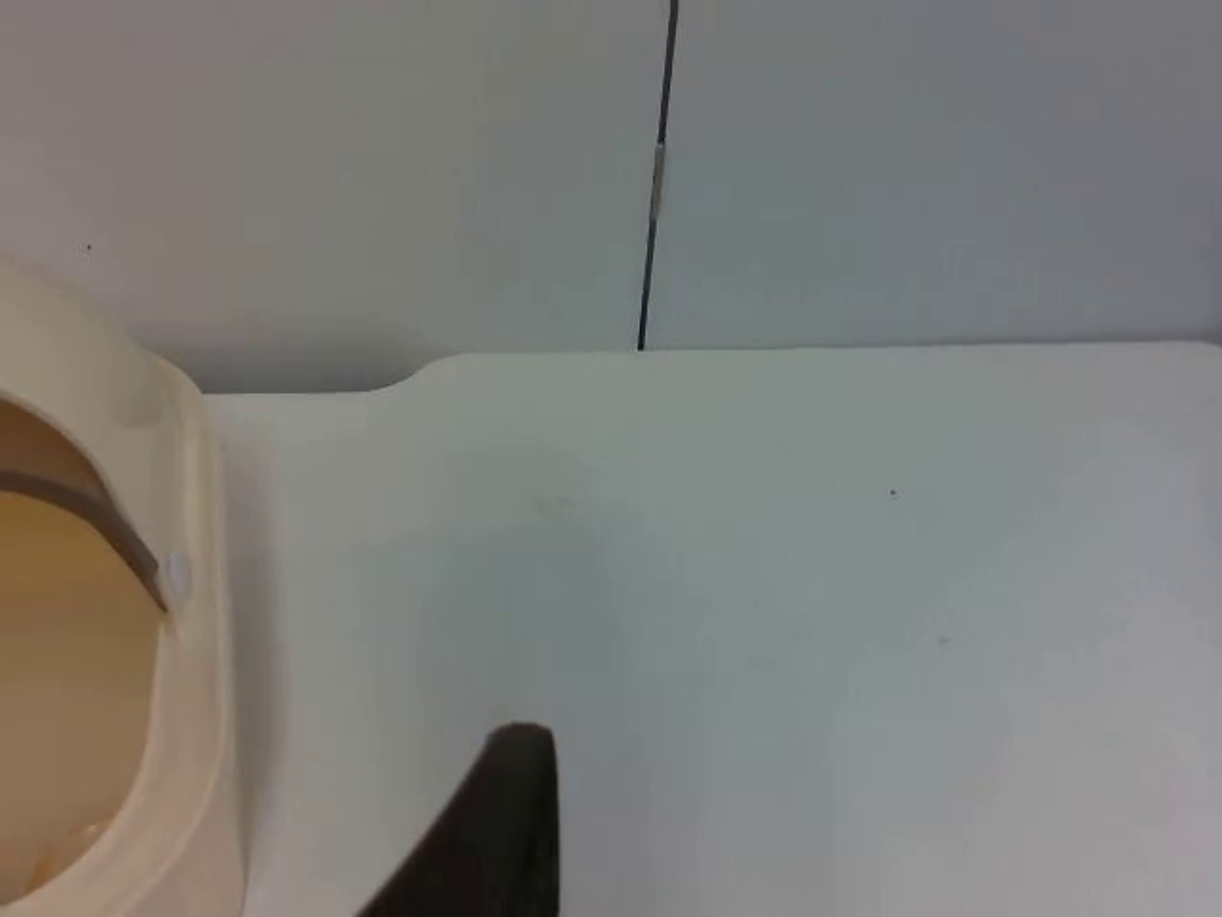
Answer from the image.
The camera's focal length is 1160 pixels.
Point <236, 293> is 0.045 m above the table.
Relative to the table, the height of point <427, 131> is 0.149 m.
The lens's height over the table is 0.478 m.
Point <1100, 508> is 0.000 m above the table.
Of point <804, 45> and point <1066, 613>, point <1066, 613> is lower.
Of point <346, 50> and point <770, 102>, point <346, 50> is higher.
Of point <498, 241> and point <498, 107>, point <498, 107> is higher.
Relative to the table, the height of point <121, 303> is 0.038 m.
